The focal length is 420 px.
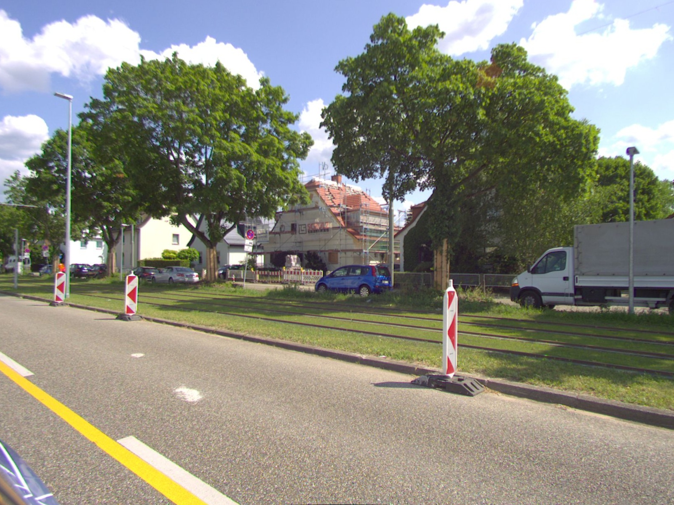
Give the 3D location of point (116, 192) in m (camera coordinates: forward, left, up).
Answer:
(36.77, 19.17, 5.02)

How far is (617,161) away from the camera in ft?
126

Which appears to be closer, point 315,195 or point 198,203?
point 198,203

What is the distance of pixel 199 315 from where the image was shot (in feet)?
40.7

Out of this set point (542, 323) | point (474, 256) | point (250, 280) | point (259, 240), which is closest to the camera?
point (542, 323)

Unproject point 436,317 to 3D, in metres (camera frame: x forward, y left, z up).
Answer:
(12.30, -2.92, -1.86)

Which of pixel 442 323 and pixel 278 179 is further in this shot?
pixel 278 179

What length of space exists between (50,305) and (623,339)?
17.8m

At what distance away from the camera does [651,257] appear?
11859 mm

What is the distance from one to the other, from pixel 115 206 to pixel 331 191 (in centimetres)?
1951

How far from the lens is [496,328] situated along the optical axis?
10037 millimetres

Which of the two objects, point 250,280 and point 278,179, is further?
point 250,280

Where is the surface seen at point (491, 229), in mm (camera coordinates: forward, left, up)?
(23510, -8709, 1249)

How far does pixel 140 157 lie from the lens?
23.8 m

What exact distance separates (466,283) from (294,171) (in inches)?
515

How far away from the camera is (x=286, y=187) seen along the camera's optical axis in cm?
2562

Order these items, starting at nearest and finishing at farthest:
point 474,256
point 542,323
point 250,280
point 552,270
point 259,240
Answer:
point 542,323 → point 552,270 → point 474,256 → point 250,280 → point 259,240

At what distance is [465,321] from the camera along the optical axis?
11.4 metres

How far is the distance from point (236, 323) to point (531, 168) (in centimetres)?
1037

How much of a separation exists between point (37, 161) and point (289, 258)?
72.8 ft

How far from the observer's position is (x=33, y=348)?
7228 millimetres

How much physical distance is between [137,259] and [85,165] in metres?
26.7

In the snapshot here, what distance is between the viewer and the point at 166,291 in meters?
25.8
